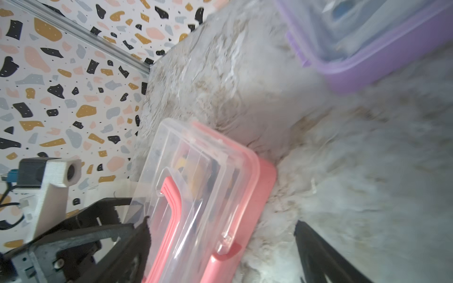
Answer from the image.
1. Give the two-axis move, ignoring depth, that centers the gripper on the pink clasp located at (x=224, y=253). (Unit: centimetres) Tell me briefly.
0.0 cm right and 9.0 cm down, then it's aligned.
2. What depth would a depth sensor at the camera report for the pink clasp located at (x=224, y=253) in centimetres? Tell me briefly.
About 17.1 cm from the camera.
